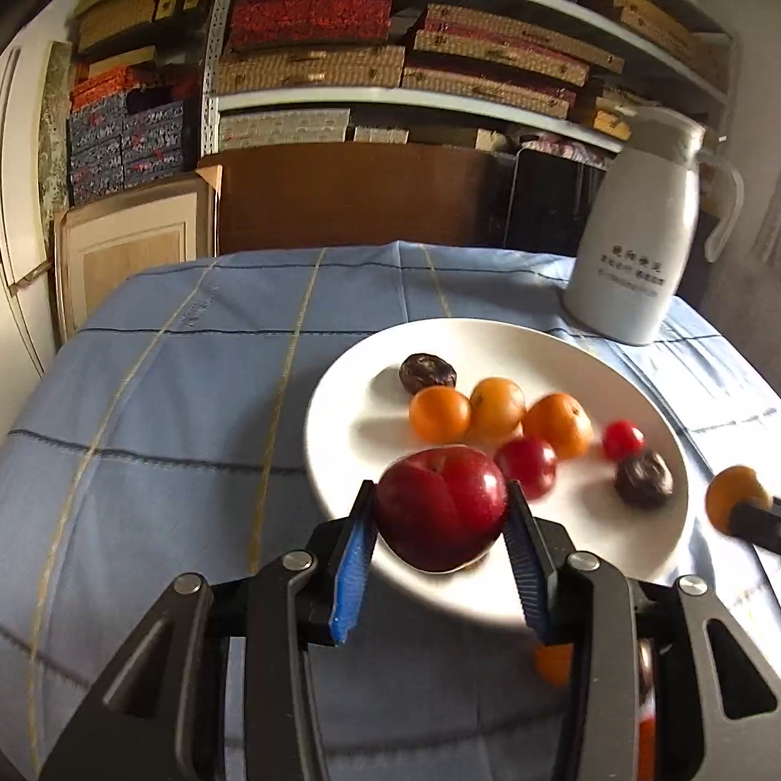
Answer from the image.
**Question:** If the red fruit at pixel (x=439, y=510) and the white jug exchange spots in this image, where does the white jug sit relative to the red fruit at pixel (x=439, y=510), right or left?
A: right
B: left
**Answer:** B

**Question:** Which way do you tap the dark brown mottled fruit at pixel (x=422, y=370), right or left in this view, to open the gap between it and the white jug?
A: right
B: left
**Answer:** B

